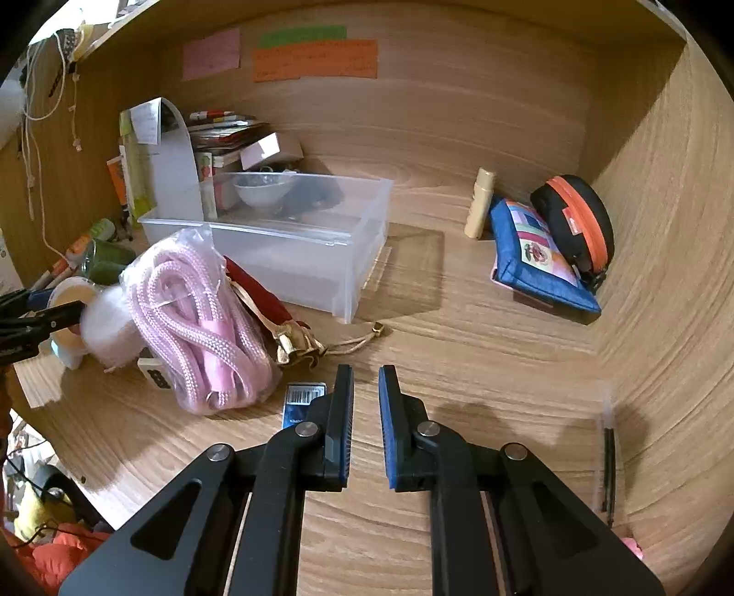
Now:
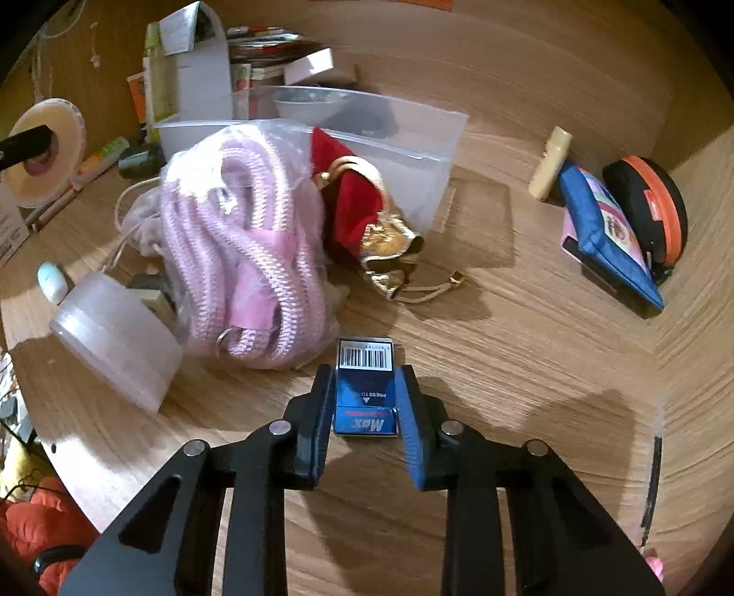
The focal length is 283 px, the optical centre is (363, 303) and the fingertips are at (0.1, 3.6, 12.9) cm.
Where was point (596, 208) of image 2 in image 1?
[515, 239]
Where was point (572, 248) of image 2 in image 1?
[499, 278]
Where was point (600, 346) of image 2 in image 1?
[528, 360]
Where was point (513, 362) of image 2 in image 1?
[432, 387]
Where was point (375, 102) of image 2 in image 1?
[316, 180]
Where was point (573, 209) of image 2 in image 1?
[497, 243]
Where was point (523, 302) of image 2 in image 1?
[444, 337]
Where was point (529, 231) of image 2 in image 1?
[459, 271]
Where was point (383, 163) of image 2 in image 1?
[306, 251]
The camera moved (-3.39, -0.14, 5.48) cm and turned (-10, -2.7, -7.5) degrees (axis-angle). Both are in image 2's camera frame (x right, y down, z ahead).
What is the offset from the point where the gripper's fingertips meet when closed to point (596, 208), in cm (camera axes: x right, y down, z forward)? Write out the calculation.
Match in image 1: (515, 239)
Lens distortion: too large to triangulate
Depth ≈ 17.3 cm
Right of the camera ≈ 20.4 cm
Down from the camera ≈ -8.3 cm
From the fingertips = (right, down, depth) - fingertips = (20.4, -8.3, 17.3) - (0.1, 3.6, 12.9) = (20.3, -11.9, 4.4) cm
Would closing now pinch that exact spot? no
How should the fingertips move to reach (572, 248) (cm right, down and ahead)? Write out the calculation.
Match in image 1: (499, 278)
Lens distortion: too large to triangulate
Depth ≈ 21.2 cm
Right of the camera ≈ 20.0 cm
Down from the camera ≈ -5.3 cm
From the fingertips = (right, down, depth) - fingertips = (20.0, -5.3, 21.2) - (0.1, 3.6, 12.9) = (19.9, -8.9, 8.3) cm
Would closing now pinch that exact spot? no
